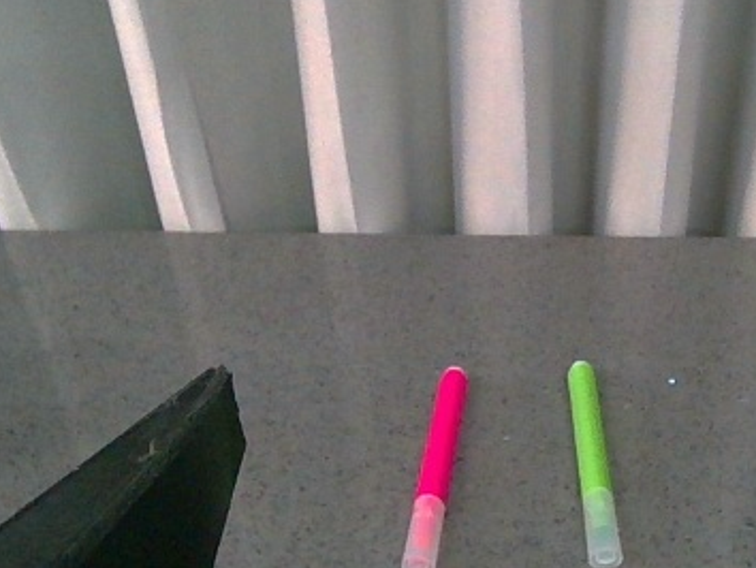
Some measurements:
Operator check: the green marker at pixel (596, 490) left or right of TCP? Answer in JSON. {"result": "right"}
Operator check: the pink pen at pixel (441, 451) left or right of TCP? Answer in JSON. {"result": "left"}
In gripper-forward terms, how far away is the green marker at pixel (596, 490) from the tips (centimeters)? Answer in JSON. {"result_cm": 21.9}
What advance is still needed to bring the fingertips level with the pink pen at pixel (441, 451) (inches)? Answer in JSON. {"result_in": 9.6}
